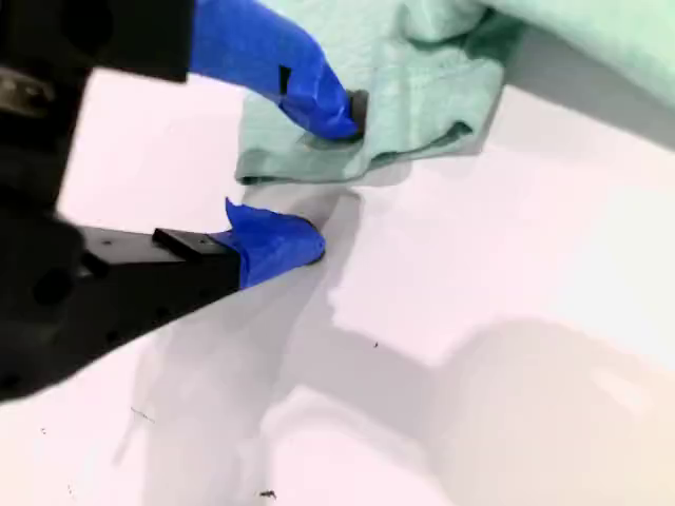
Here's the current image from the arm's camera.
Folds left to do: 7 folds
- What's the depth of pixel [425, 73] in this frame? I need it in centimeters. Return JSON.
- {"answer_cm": 12.9}
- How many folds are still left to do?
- 7 folds
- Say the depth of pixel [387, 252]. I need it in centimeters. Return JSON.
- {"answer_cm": 13.3}
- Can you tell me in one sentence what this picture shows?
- A black gripper with blue-covered fingertips is at a pale green piece of fabric on a white surface.
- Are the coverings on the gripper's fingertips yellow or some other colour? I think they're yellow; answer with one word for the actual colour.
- Blue
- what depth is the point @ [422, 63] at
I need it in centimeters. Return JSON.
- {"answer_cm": 12.9}
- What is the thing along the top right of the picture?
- A pale green cloth
